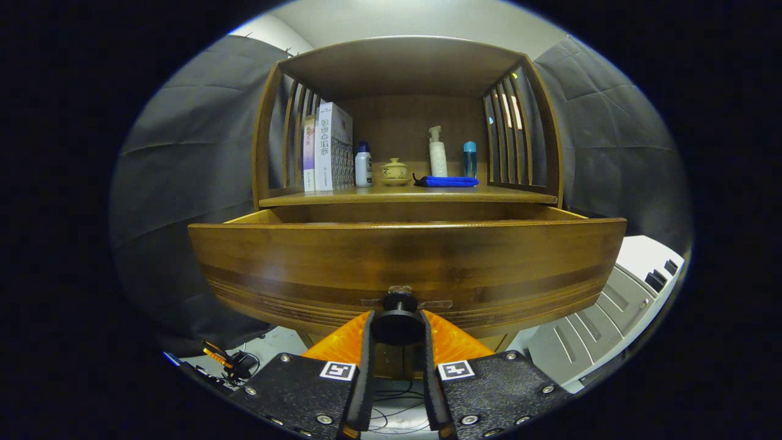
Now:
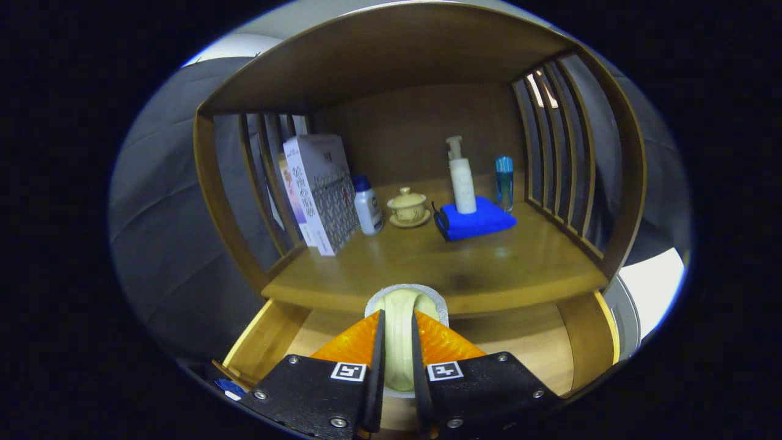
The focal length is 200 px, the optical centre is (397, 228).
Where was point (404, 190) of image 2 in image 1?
[394, 159]
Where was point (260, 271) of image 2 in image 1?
[268, 187]
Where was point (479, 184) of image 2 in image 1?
[451, 167]
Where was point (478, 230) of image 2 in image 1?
[449, 183]
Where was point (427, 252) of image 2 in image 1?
[410, 188]
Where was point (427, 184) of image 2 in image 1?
[411, 164]
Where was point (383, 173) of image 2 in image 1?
[378, 152]
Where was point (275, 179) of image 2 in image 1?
[299, 131]
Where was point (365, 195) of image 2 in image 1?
[364, 155]
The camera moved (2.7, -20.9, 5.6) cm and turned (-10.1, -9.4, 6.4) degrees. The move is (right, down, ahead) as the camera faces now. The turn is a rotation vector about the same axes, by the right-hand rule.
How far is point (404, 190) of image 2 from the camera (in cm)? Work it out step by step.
In image 1: (394, 159)
Lens distortion: too large to triangulate
Estimated depth ≈ 39.4 cm
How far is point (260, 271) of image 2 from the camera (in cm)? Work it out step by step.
In image 1: (268, 187)
Lens distortion: too large to triangulate
Estimated depth ≈ 27.5 cm
